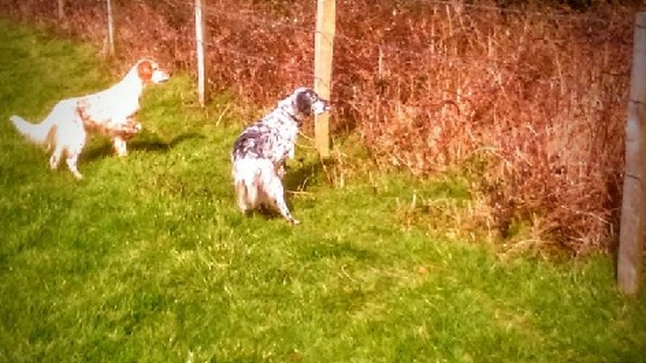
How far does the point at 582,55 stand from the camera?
22.4ft

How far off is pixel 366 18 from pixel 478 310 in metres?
4.94

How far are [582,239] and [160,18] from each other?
803 centimetres

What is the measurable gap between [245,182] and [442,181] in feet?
6.04

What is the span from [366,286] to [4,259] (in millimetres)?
2606

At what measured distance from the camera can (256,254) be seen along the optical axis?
17.5 ft

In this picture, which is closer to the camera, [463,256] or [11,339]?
[11,339]

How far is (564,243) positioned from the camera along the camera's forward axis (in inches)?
208

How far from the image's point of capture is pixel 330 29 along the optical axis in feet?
24.2

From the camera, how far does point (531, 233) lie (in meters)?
5.35

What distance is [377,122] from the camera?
24.3 ft

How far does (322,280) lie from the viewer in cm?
501

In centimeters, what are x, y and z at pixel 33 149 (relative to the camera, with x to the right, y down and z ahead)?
(-295, -32, 731)

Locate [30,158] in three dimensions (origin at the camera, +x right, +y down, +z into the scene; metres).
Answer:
(-2.93, -0.23, 7.21)

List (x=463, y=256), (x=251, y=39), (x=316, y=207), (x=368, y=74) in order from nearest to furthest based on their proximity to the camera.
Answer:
(x=463, y=256) < (x=316, y=207) < (x=368, y=74) < (x=251, y=39)

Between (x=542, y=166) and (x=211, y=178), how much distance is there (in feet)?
10.00

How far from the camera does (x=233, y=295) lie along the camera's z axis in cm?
476

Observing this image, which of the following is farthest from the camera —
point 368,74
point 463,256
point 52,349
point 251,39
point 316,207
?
point 251,39

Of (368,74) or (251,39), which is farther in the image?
(251,39)

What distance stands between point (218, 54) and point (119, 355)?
631 centimetres

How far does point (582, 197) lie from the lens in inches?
205

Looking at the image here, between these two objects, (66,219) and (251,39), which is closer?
(66,219)

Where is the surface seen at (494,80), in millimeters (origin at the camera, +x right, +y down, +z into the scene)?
(1639, -965, 7012)
